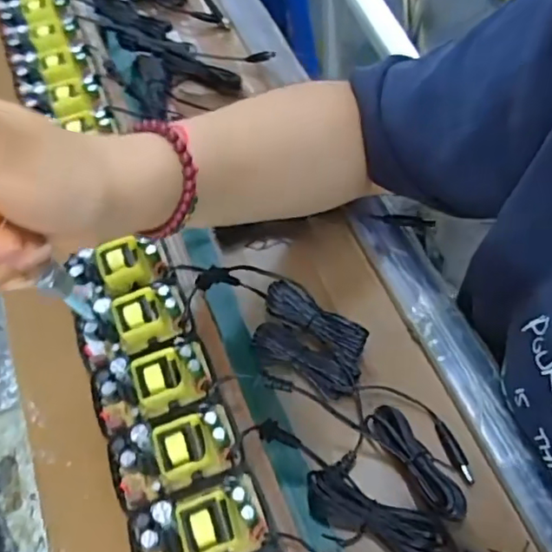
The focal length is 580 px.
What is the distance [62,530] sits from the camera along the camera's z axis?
0.305 m

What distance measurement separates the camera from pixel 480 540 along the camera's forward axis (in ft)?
1.085

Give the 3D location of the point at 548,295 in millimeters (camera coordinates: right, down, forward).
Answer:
(146, 10, 309)

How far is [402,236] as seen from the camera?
0.428 meters

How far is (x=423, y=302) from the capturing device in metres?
0.395

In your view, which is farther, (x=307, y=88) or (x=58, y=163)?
(x=307, y=88)

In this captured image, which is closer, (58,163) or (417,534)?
(58,163)

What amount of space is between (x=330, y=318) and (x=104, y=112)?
0.782 ft

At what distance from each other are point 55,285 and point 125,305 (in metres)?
0.065

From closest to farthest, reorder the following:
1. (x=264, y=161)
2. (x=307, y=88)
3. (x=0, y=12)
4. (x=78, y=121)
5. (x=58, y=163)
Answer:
(x=58, y=163)
(x=264, y=161)
(x=307, y=88)
(x=78, y=121)
(x=0, y=12)

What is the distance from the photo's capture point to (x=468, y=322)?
1.279 feet

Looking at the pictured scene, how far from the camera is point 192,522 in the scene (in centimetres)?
28.0

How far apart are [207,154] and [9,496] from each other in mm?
253

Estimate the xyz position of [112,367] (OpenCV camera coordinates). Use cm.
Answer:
(-9.3, 5.2, 32.7)

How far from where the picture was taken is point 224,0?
1.994ft

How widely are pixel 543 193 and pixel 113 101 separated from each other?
0.337 m

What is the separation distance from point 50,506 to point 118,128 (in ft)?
0.903

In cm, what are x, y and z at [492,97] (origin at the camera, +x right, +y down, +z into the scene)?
(10.7, -8.8, 28.4)

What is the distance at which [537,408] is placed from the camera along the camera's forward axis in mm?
314

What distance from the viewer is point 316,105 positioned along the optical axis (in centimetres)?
35.8

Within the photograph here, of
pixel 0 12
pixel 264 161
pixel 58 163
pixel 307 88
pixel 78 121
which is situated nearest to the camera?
pixel 58 163

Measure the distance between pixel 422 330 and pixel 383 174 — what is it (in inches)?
4.22

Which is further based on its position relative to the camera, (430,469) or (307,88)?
(307,88)
